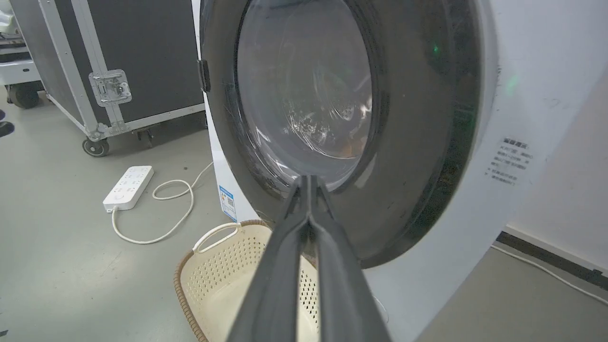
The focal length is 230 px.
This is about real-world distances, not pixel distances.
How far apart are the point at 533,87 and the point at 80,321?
86.5cm

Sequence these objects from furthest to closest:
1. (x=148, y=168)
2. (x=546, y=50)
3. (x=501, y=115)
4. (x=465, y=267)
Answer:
(x=148, y=168)
(x=465, y=267)
(x=501, y=115)
(x=546, y=50)

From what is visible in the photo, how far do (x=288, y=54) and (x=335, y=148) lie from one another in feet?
0.585

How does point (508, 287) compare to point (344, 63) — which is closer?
point (344, 63)

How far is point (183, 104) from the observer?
1147 mm

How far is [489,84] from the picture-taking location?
22.1cm

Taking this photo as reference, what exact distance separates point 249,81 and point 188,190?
60.8cm

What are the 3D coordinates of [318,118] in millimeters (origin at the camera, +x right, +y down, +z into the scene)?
(29, -89, 407)

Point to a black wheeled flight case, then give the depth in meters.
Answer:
(118, 48), 0.853 meters

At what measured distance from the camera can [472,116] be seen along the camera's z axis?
0.673 ft

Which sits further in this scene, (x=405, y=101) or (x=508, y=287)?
(x=508, y=287)

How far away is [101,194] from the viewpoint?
33.21 inches

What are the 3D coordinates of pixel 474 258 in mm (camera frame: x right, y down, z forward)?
(220, 113, 289)

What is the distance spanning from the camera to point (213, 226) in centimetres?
74.6

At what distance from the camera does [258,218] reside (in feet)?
2.036

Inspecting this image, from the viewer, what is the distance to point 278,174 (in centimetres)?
46.3

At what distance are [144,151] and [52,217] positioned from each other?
18.36 inches

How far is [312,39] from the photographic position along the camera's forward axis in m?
0.348

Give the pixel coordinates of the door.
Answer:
(418, 142)
